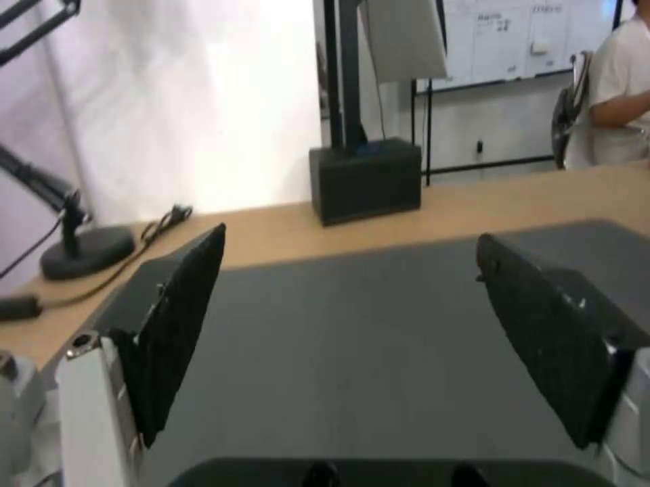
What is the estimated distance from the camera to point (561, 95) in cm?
216.0

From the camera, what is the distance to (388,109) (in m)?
2.97

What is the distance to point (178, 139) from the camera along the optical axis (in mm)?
727

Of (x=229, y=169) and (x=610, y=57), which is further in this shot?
(x=610, y=57)

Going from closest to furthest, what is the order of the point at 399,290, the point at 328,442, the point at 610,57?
the point at 328,442
the point at 399,290
the point at 610,57

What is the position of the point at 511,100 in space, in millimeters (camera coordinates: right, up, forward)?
(1724, 998, 3043)

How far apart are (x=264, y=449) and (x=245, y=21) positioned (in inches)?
24.96

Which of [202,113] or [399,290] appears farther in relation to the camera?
[202,113]

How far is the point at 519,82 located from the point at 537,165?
0.61m

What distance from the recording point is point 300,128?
0.74 meters

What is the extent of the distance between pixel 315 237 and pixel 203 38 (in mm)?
397

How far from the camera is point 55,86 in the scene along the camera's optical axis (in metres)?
0.67

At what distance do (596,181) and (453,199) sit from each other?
0.32 meters

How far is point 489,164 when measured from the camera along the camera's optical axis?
3.11 meters

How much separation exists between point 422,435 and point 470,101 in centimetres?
324.1

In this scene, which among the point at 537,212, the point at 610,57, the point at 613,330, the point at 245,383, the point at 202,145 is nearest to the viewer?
the point at 613,330

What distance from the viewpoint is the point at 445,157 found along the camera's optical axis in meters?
3.15

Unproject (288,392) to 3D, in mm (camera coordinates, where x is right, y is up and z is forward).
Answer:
(-33, -101, 299)

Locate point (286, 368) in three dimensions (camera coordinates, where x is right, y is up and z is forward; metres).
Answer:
(-0.039, -0.092, 0.325)

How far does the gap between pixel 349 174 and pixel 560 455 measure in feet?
1.47

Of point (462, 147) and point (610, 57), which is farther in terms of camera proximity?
point (462, 147)

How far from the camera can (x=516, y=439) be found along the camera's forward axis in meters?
0.24

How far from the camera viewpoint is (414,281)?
1.404ft
